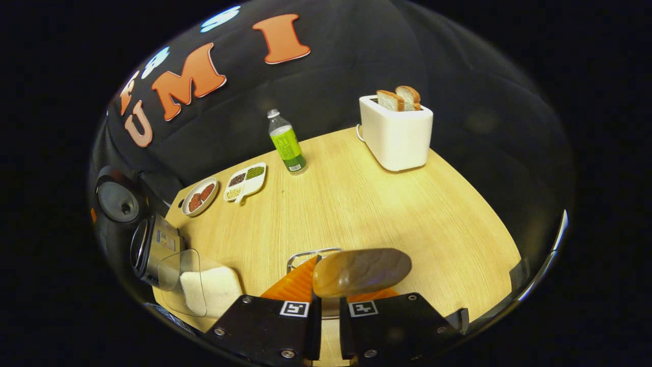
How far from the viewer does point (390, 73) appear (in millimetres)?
450

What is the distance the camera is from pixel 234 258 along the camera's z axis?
0.277m

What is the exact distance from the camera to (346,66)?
0.429 meters

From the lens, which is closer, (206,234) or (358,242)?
(358,242)

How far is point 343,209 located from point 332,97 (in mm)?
470

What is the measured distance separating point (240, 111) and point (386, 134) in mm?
526

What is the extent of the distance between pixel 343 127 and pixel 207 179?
24.04 inches

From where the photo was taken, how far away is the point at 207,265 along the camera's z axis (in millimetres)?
267

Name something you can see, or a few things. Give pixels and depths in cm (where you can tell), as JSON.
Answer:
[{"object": "chopstick holder", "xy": [308, 253], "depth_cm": 25.9}, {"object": "wooden spoon", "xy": [361, 271]}, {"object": "wooden table", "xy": [367, 204], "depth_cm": 31.3}, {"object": "small plate", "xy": [199, 196], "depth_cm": 48.3}, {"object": "green bottle", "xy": [288, 145], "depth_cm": 38.0}, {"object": "white toaster", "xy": [397, 132], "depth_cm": 27.9}]

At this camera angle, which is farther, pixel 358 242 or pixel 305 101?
pixel 305 101

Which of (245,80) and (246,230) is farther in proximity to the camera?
(245,80)

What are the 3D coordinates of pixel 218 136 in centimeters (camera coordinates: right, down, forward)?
(-45.1, -23.8, 54.0)

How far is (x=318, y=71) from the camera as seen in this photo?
43.5 centimetres

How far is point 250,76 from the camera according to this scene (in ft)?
1.302

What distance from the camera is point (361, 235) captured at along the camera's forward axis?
0.869 feet

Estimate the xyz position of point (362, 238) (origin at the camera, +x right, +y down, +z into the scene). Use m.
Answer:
(0.059, 0.098, 0.259)

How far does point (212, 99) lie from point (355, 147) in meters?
0.579

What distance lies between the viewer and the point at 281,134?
0.358 metres
